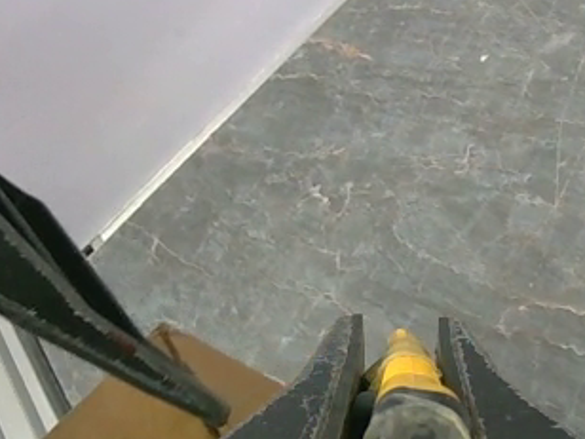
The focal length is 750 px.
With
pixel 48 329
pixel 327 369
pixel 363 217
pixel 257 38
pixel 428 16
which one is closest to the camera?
pixel 327 369

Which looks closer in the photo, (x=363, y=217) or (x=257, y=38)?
(x=363, y=217)

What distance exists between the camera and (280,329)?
480 mm

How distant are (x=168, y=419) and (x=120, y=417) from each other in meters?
0.02

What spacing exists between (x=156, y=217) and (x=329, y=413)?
1.677 ft

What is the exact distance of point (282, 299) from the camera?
1.611 ft

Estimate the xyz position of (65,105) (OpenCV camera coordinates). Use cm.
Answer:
(-17.5, -8.9, 61.9)

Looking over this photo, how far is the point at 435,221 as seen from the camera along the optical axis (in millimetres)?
456

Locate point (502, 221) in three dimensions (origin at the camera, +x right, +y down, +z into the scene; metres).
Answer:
(0.125, 0.001, 0.431)

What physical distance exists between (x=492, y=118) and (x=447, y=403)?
405 millimetres

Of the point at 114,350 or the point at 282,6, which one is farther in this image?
the point at 282,6

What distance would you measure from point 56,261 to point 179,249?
0.39m

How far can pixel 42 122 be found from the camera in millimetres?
618

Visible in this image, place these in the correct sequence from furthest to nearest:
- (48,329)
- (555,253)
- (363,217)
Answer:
(363,217) → (555,253) → (48,329)

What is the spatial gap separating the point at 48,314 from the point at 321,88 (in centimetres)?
44.2

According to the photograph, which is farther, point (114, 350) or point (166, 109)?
point (166, 109)

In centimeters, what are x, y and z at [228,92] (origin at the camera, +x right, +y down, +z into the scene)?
(-5.1, -10.6, 63.5)

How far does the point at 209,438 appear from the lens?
0.18 m

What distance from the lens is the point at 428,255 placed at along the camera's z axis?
1.467 feet

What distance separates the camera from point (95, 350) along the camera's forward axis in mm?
156

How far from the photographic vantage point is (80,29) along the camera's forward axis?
0.59 m

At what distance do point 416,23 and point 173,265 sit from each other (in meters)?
0.25

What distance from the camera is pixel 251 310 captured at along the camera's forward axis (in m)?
0.50
